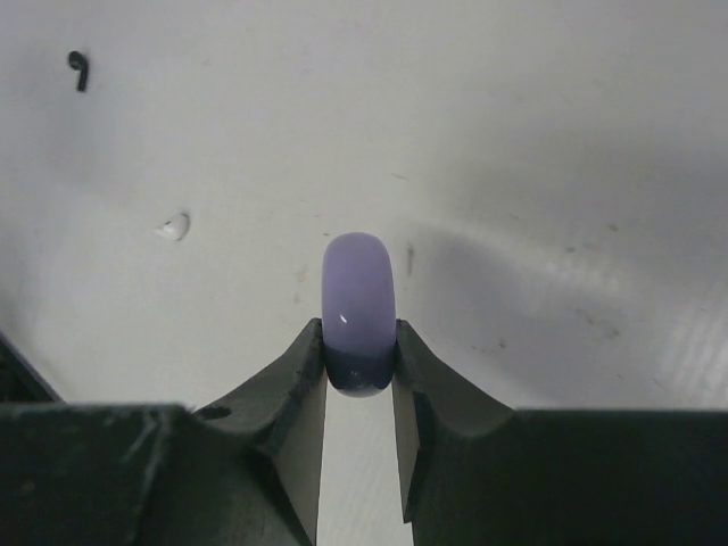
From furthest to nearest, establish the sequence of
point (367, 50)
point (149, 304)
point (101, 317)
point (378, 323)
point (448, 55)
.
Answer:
point (101, 317), point (149, 304), point (367, 50), point (448, 55), point (378, 323)

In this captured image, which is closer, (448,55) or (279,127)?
(448,55)

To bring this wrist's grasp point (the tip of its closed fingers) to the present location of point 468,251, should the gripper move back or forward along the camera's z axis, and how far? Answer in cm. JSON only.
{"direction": "forward", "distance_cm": 4.7}

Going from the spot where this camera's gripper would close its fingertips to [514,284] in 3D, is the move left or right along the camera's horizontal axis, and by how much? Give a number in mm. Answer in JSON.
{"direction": "right", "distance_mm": 64}

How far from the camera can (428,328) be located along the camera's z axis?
0.677 feet

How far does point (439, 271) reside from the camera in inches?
8.02

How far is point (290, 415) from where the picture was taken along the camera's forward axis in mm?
73

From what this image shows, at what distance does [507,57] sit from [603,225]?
0.270 feet

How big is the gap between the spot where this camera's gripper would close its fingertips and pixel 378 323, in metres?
0.035

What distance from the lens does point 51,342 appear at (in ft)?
1.344

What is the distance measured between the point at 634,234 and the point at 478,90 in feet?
0.292

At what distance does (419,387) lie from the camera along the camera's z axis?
90 millimetres

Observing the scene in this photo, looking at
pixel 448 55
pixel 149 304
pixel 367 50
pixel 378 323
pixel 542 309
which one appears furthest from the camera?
pixel 149 304

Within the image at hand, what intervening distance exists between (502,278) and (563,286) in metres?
0.025

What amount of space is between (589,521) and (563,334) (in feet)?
0.521

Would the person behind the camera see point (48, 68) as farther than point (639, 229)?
Yes

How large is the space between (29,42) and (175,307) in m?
0.352

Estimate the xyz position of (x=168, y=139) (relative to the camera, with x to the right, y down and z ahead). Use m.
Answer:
(-0.141, -0.098, 0.315)

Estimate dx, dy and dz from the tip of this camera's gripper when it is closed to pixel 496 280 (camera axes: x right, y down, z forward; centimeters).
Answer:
(5.7, -1.6, 4.0)

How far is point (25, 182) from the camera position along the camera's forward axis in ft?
1.449

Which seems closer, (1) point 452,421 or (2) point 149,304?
(1) point 452,421

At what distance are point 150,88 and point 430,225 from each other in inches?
10.01

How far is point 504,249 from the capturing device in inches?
7.39

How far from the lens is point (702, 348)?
0.496 feet

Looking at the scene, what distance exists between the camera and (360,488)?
0.742ft

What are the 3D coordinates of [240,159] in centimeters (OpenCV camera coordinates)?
(-7.8, -7.2, 27.5)

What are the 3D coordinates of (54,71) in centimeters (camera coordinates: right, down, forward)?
(-29.3, -19.3, 41.1)
